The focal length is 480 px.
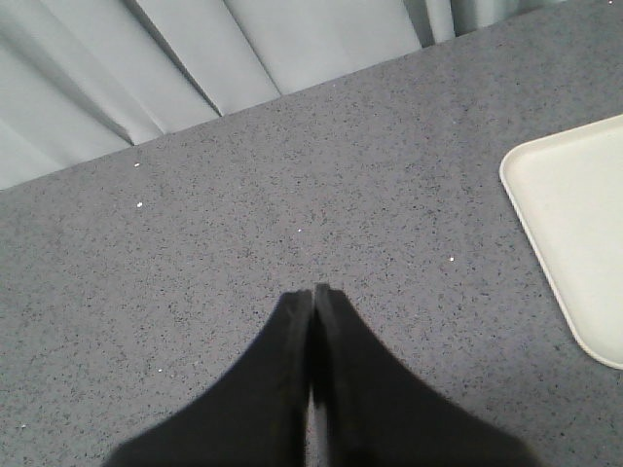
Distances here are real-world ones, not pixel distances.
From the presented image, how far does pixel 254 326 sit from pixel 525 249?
255 millimetres

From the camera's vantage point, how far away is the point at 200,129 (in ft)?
2.166

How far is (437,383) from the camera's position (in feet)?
1.234

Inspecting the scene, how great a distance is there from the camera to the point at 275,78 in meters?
0.627

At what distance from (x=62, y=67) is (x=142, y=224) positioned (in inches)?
8.39

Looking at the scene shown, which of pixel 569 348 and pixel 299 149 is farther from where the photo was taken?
pixel 299 149

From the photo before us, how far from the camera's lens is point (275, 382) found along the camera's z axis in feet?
0.249

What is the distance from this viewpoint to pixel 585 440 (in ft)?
1.064

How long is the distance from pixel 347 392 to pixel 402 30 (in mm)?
579

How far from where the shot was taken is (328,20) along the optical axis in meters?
0.567

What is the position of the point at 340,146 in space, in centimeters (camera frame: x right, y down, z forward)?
(3.2, -7.6, 55.6)

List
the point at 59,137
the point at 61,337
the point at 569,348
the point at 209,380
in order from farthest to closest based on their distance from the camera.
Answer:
1. the point at 59,137
2. the point at 61,337
3. the point at 209,380
4. the point at 569,348

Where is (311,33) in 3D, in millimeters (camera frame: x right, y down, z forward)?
(-1, -216, 582)

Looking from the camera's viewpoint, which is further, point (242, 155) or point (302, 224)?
point (242, 155)

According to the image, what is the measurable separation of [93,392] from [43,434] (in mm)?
60

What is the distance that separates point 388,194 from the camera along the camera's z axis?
495 millimetres

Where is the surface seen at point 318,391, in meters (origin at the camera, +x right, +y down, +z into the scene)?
(0.001, 0.040, 0.105)

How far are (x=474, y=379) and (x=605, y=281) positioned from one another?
12.9 cm

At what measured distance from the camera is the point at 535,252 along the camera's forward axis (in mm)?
397

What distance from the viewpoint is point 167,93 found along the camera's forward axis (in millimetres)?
616

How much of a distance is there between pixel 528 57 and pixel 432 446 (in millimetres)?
563

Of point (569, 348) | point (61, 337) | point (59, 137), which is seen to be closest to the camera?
point (569, 348)

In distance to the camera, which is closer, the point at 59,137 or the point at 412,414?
the point at 412,414
